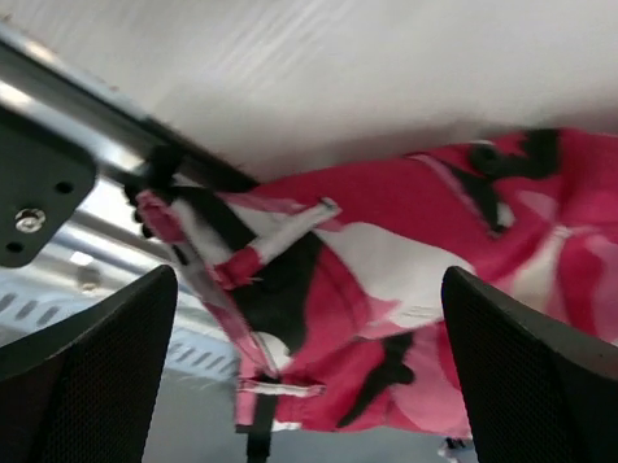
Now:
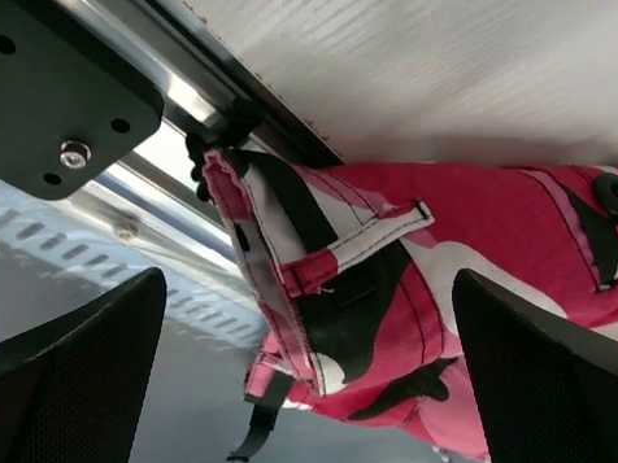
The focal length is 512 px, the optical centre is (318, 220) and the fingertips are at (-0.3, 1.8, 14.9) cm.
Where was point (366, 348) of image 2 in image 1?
[299, 320]
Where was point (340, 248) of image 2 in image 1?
[258, 244]
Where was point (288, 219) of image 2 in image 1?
[217, 232]
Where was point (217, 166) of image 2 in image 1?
[150, 203]
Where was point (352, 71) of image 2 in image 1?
[244, 105]
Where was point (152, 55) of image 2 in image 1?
[80, 126]
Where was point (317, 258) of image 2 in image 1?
[242, 255]
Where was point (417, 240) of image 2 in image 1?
[326, 228]
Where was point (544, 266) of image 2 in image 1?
[437, 227]
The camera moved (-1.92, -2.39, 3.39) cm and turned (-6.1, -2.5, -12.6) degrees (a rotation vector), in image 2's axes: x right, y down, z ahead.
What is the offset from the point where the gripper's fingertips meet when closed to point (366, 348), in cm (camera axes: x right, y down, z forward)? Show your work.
In image 1: (299, 320)
Lens distortion: small
With the camera's turn undone = (299, 320) rotated by (6.1, 2.5, 12.6) degrees = (306, 261)
Parallax in y = 261 - 348 = -87 px
Pixels from centre = 261 - 220 = 41 px
Depth = (focal length · move down - pixels from centre · move ahead) / parallax = (512 · (-2.39) - 41 · 3.39) / (-87) = (-1223.68 - 138.99) / (-87) = -1362.67 / (-87) = 15.7 cm
Right of the camera = (x - centre x) · depth / focal length = (366 - 318) · 15.7 / 512 = 1.5 cm
Down from the camera = (y - centre y) · depth / focal length = (348 - 220) · 15.7 / 512 = 3.9 cm
From the fingertips = (right, down, depth) - fingertips = (1.5, 3.9, 15.7) - (-0.3, 1.8, 14.9) = (1.8, 2.1, 0.8) cm
If I closed now, would that point be between the fingertips? no
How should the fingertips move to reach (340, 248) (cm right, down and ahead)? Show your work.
In image 1: (258, 244)
Lens distortion: small
With the camera's turn undone = (258, 244) rotated by (6.1, 2.5, 12.6) degrees = (282, 179)
Parallax in y = 179 - 248 = -69 px
Pixels from centre = 179 - 220 = -41 px
Depth = (focal length · move down - pixels from centre · move ahead) / parallax = (512 · (-2.39) - (-41) · 3.39) / (-69) = (-1223.68 - (-138.99)) / (-69) = -1084.69 / (-69) = 15.7 cm
Right of the camera = (x - centre x) · depth / focal length = (340 - 318) · 15.7 / 512 = 0.7 cm
Down from the camera = (y - centre y) · depth / focal length = (248 - 220) · 15.7 / 512 = 0.9 cm
From the fingertips = (right, down, depth) - fingertips = (0.7, 0.9, 15.7) - (-0.3, 1.8, 14.9) = (1.0, -0.9, 0.8) cm
If I closed now, would that point be between the fingertips? maybe
